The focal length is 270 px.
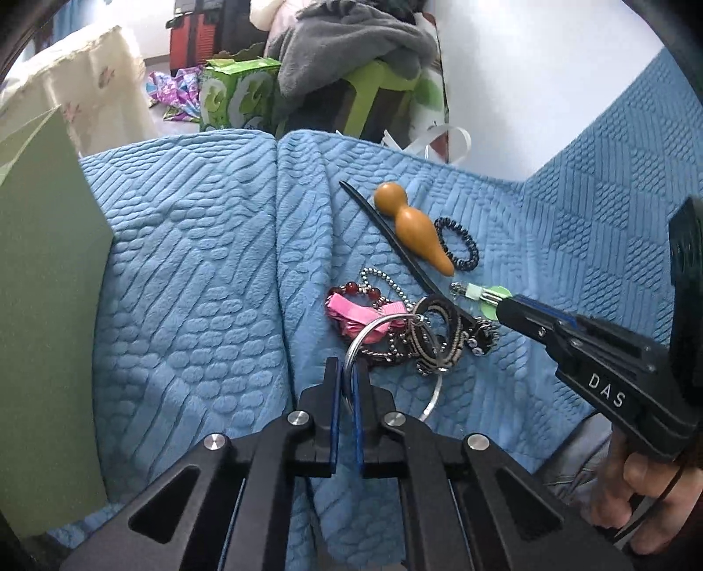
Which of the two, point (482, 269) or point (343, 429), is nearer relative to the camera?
point (343, 429)

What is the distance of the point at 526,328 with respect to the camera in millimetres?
134

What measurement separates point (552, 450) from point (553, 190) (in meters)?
0.343

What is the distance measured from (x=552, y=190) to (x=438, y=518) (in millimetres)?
430

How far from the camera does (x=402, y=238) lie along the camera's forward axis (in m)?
0.194

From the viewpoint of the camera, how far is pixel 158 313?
130 millimetres

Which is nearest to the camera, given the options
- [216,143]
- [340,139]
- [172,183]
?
[172,183]

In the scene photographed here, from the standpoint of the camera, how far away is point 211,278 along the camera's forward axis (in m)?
0.149

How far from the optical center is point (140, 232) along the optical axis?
0.147 m

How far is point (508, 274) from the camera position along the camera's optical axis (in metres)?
0.249

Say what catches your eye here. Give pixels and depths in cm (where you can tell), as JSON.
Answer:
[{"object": "blue quilted blanket", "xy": [190, 272], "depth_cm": 14.6}, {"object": "pink bow clip", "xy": [351, 316], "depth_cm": 15.0}, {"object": "big silver ring", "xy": [360, 337]}, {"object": "dark patterned bangles", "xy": [434, 338]}]

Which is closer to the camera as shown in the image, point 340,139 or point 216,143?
point 216,143

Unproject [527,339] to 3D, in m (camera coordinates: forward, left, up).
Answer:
(0.212, -0.173, -0.042)

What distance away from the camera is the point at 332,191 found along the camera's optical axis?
21.0cm

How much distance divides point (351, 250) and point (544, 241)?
315 millimetres

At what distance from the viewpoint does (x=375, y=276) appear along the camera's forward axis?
0.186m

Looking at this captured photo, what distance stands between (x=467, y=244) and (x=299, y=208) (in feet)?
0.524

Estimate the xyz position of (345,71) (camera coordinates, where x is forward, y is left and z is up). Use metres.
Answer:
(0.401, 0.000, 0.442)
